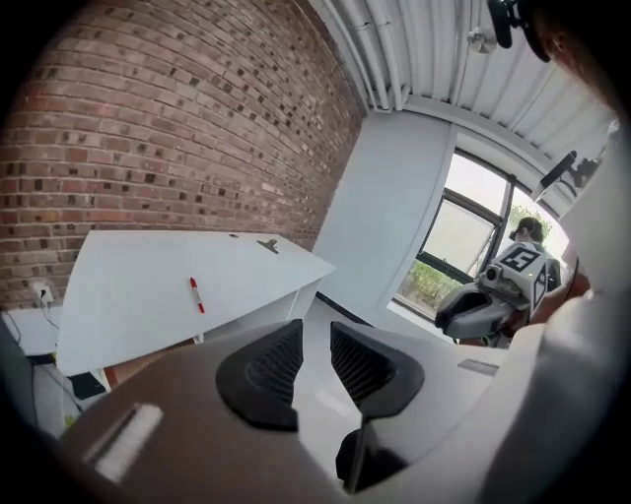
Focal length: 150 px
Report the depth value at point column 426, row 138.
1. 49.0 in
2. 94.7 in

1.

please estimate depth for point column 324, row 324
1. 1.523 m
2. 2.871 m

1.

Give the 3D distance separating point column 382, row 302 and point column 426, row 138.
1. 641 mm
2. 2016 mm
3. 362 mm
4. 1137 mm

2.

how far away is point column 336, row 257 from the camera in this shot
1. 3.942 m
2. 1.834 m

2.

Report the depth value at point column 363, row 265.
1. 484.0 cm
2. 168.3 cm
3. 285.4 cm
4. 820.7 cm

2.

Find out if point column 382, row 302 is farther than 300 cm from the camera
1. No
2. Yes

1.

